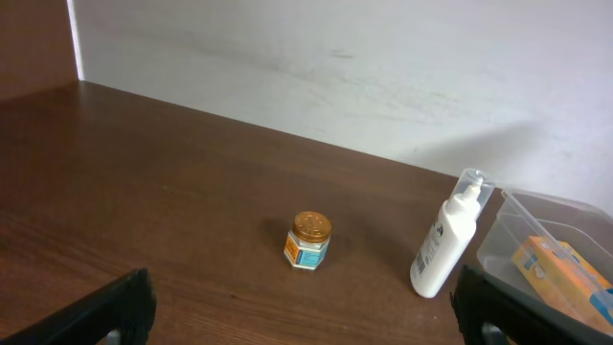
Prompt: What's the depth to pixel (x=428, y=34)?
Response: Approximately 51.5 cm.

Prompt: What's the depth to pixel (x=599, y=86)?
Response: Approximately 51.1 cm.

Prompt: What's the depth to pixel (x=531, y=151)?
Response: Approximately 57.7 cm.

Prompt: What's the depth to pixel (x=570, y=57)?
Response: Approximately 49.8 cm.

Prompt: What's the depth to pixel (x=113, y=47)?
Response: Approximately 61.6 cm.

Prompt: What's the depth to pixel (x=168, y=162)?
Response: Approximately 45.0 cm.

